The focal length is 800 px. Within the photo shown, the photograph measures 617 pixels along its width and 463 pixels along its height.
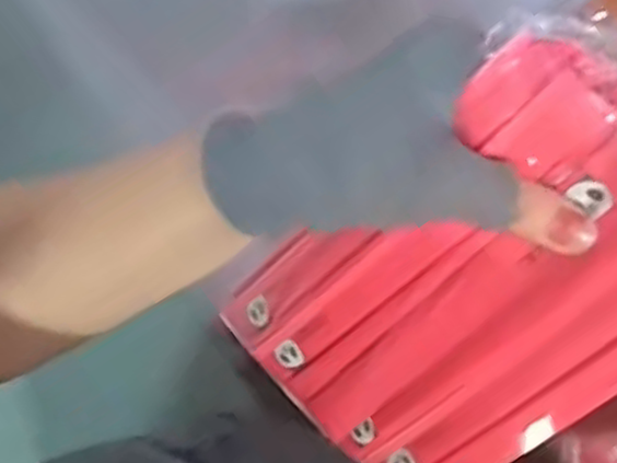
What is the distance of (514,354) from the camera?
0.317 metres

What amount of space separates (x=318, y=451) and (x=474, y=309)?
214 mm

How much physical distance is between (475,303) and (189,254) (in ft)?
0.383

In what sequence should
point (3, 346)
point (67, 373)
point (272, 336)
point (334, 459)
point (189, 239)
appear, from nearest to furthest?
point (189, 239)
point (3, 346)
point (272, 336)
point (334, 459)
point (67, 373)

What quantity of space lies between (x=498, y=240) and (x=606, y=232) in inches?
1.80

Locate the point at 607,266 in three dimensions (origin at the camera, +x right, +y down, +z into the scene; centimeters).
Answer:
(10.6, 1.3, 27.2)

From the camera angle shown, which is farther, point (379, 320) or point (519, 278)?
point (379, 320)

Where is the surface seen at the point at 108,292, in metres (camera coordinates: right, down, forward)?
(-0.079, 0.025, 0.337)

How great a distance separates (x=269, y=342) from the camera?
0.402 metres

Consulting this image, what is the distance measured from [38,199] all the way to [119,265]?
43 millimetres

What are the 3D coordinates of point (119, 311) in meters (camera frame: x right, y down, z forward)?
(-0.078, 0.034, 0.353)

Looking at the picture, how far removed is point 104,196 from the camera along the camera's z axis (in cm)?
33.1

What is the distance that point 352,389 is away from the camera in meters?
0.381

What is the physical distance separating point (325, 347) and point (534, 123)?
163mm

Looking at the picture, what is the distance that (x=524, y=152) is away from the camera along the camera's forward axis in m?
0.277

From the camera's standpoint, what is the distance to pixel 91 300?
0.339 metres

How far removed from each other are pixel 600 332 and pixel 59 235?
21.4 centimetres

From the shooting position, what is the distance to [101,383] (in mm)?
993

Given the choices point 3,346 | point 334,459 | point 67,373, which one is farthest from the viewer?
point 67,373

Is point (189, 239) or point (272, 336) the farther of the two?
point (272, 336)

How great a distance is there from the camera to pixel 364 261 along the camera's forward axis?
342 millimetres

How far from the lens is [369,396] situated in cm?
37.6
